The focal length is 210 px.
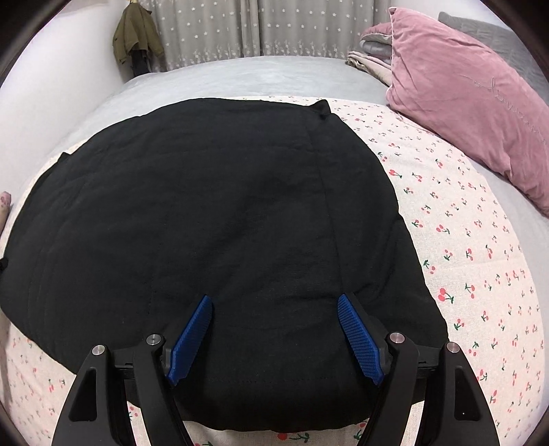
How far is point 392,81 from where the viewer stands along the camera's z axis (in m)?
0.31

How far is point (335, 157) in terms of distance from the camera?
16.6 cm

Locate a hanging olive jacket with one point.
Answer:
(135, 33)

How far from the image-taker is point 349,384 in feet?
0.26

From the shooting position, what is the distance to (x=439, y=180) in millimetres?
210

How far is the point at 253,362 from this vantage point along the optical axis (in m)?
0.09

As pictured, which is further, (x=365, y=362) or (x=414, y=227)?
(x=414, y=227)

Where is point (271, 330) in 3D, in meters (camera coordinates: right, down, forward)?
(-0.002, 0.042, 0.094)

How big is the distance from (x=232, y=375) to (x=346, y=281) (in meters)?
0.07

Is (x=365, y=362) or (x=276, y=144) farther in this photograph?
(x=276, y=144)

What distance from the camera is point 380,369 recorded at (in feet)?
0.19

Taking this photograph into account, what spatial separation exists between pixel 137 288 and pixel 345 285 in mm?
116

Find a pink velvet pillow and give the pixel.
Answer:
[473, 100]

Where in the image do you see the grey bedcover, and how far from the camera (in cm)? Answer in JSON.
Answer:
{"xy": [247, 75], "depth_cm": 50.6}

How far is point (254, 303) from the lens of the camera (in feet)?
0.33

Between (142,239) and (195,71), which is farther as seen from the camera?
(195,71)

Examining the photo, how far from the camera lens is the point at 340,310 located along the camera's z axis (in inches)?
3.86

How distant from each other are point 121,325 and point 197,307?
0.170ft

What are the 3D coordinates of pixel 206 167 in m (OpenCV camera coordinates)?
(-0.055, -0.059, 0.153)

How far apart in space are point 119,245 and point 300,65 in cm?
88.4
